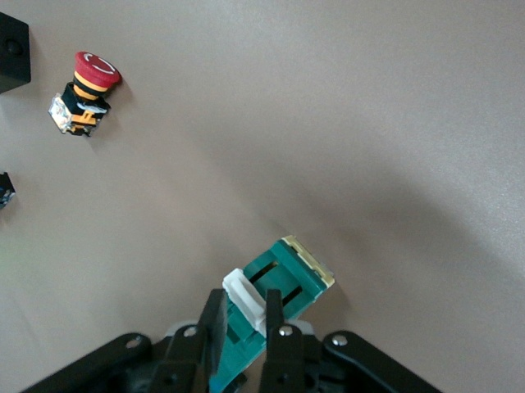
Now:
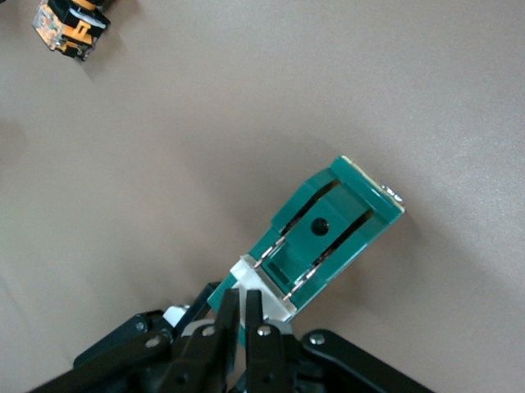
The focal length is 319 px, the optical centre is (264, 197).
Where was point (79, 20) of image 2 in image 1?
[85, 110]
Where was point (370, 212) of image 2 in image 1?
[299, 289]
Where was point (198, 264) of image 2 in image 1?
[178, 313]
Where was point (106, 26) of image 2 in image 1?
[107, 110]
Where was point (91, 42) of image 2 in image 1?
[95, 122]
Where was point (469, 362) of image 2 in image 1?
out of view
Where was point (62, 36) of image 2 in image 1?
[71, 122]
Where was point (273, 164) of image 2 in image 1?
[236, 235]
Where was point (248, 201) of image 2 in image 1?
[217, 264]
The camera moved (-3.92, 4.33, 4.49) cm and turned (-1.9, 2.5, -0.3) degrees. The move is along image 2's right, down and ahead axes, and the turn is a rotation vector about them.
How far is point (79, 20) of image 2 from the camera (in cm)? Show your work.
Match in image 1: (85, 110)
Lens distortion: small
Corrected for the turn = (85, 110) rotated by (1.9, -2.5, 0.3) degrees = (65, 95)
Parallax in y = 95 - 20 = 75 px
Pixels from centre = 95 - 197 = -102 px
Depth = (focal length * move down - pixels from centre * move ahead) / parallax = (319 * 4.33 - (-102) * 4.49) / 75 = (1381.27 - (-457.98)) / 75 = 1839.25 / 75 = 24.5 cm
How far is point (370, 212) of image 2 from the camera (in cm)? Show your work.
Match in image 1: (299, 289)
Lens distortion: small
Corrected for the turn = (299, 289) rotated by (1.9, -2.5, 0.3) degrees = (284, 277)
Parallax in x = 284 - 370 = -86 px
Pixels from centre = 284 - 264 = 20 px
Depth = (focal length * move right - pixels from centre * move ahead) / parallax = (319 * (-3.92) - 20 * 4.49) / (-86) = (-1250.48 - 89.8) / (-86) = -1340.28 / (-86) = 15.6 cm
